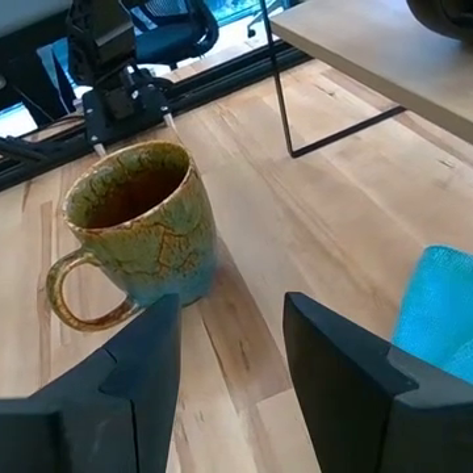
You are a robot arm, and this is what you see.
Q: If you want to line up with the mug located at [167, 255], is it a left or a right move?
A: I'm going with left.
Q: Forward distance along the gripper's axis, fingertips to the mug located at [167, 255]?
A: 17.6 centimeters in the pointing direction.
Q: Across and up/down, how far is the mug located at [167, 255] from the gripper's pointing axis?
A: Go 3.2 centimeters to the left and 6.0 centimeters down.
